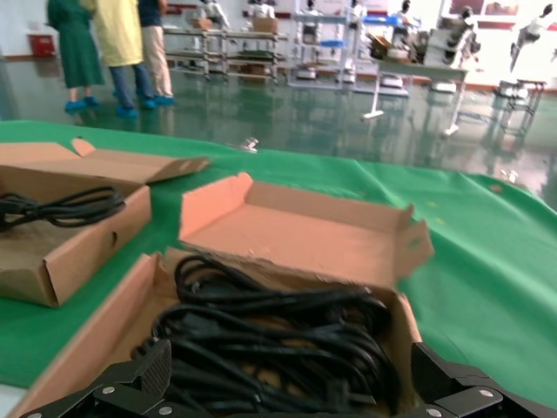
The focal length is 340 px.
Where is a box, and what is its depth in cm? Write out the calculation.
Pixel: (267, 25)
Edge pixels: (252, 25), (278, 25)
Size in the image = 278 - 252 = 26 px
Physical size ≈ 37.4 cm
Depth = focal length * physical size / size in the image = 340 * 37.4 / 26 = 489.1 cm
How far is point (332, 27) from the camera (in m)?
4.87
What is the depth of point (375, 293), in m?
0.30
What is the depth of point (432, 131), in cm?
357.0
